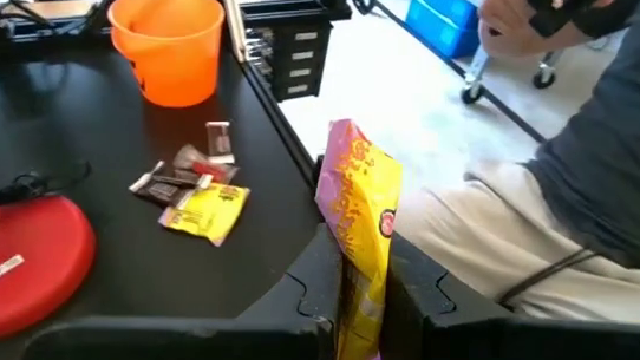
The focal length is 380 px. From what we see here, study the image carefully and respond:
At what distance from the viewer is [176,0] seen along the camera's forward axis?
539 mm

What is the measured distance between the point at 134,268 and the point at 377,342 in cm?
35.4

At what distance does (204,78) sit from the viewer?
0.53 metres

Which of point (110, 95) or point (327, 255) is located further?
point (110, 95)

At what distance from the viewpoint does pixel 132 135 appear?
19.29 inches

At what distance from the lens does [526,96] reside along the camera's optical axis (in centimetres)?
226.9

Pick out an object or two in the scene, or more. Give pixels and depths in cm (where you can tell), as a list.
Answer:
- yellow candy (357,216): 8.4 cm
- seated person (588,163)

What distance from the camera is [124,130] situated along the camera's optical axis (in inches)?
19.46

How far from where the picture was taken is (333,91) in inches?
81.03

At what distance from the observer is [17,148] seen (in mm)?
446

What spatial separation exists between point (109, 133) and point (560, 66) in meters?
2.89

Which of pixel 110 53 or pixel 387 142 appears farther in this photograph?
pixel 387 142

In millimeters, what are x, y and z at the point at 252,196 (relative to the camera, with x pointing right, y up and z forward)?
(-82, -20, 454)

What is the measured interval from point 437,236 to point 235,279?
24.9cm

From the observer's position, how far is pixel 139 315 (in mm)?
341

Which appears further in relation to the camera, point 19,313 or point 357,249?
point 19,313

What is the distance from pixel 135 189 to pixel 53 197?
8.0 cm

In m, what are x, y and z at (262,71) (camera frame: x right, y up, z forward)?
(-0.122, 0.230, 0.805)
